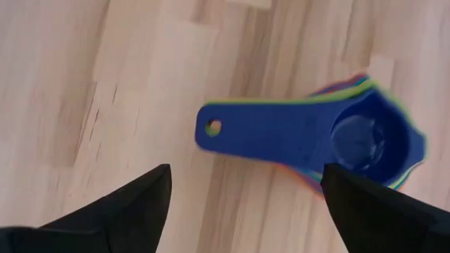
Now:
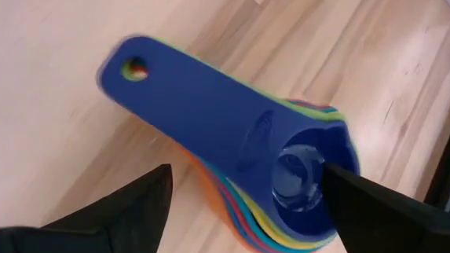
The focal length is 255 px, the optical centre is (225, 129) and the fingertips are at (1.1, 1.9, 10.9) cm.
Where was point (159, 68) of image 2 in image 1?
[227, 120]
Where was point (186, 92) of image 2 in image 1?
[250, 127]
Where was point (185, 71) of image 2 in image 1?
[243, 114]
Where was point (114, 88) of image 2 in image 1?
[207, 144]
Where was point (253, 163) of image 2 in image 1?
[312, 151]
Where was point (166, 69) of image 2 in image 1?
[231, 118]
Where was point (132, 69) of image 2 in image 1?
[212, 128]
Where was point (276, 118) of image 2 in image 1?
[316, 114]
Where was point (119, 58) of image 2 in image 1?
[201, 124]
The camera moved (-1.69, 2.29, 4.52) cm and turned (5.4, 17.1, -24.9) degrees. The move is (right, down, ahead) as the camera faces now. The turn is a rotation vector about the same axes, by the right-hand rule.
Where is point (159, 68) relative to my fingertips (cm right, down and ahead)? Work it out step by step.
Same point in image 1: (227, 120)
Lens distortion: small
With the camera's turn undone = (227, 120) rotated by (-5.4, -17.1, 24.9) degrees = (150, 128)
Disparity in y = 128 - 68 = 60 px
Pixels from centre = 128 - 129 = -1 px
Depth = (focal length * move down - pixels from centre * move ahead) / disparity = (255 * 2.29 - (-1) * 4.52) / 60 = (583.95 - (-4.52)) / 60 = 588.47 / 60 = 9.8 cm
Right of the camera = (x - centre x) * depth / focal length = (159 - 225) * 9.8 / 255 = -2.5 cm
Down from the camera = (y - centre y) * depth / focal length = (68 - 129) * 9.8 / 255 = -2.3 cm
Offset = (right, down, depth) - fingertips = (-2.5, -2.3, 9.8) - (1.1, 1.9, 10.9) = (-3.6, -4.2, -1.1) cm
If I closed now, would that point be between the fingertips? no
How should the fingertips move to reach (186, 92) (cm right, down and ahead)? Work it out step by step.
Same point in image 1: (250, 127)
Lens distortion: small
With the camera's turn undone = (250, 127) rotated by (-5.4, -17.1, 24.9) degrees = (169, 145)
Disparity in y = 145 - 92 = 53 px
Pixels from centre = 145 - 129 = 16 px
Depth = (focal length * move down - pixels from centre * move ahead) / disparity = (255 * 2.29 - 16 * 4.52) / 53 = (583.95 - 72.32) / 53 = 511.63 / 53 = 9.7 cm
Right of the camera = (x - centre x) * depth / focal length = (186 - 225) * 9.7 / 255 = -1.5 cm
Down from the camera = (y - centre y) * depth / focal length = (92 - 129) * 9.7 / 255 = -1.4 cm
Offset = (right, down, depth) - fingertips = (-1.5, -1.4, 9.7) - (1.1, 1.9, 10.9) = (-2.6, -3.3, -1.2) cm
If I closed now, would that point be between the fingertips? no
